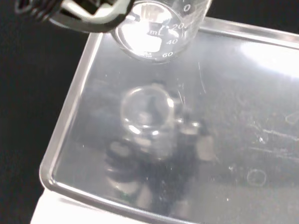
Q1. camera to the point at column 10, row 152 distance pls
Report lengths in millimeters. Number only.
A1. 225

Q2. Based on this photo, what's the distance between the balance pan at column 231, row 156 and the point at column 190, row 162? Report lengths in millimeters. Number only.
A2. 31

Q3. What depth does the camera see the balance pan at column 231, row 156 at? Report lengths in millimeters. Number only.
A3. 222

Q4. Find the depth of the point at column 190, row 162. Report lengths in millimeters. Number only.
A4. 221

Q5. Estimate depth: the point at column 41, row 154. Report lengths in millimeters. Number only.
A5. 225

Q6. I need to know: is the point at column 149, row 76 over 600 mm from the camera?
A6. Nope

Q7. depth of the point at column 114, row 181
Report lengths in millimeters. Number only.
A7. 217

